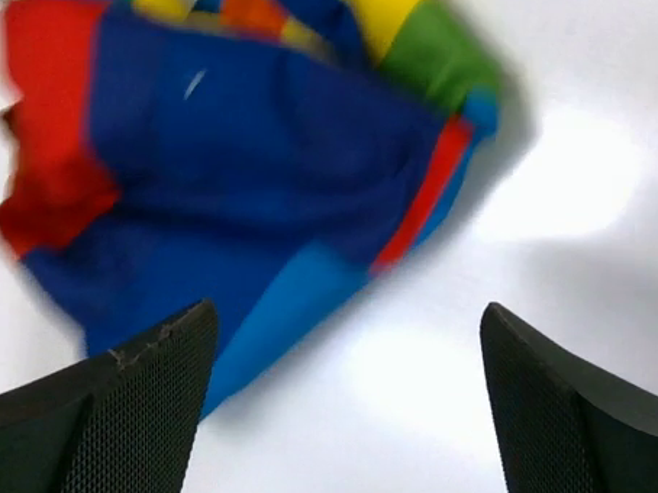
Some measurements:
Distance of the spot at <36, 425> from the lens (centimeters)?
It's roughly 7.4 centimeters from the lens.

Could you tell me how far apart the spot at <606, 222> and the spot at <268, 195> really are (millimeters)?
approx 159 millimeters

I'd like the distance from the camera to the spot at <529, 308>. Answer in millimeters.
Maybe 259 millimeters.

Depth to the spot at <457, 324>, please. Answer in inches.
Estimated at 11.1 inches.

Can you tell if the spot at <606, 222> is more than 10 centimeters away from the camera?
yes

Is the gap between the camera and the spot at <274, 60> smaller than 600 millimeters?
yes

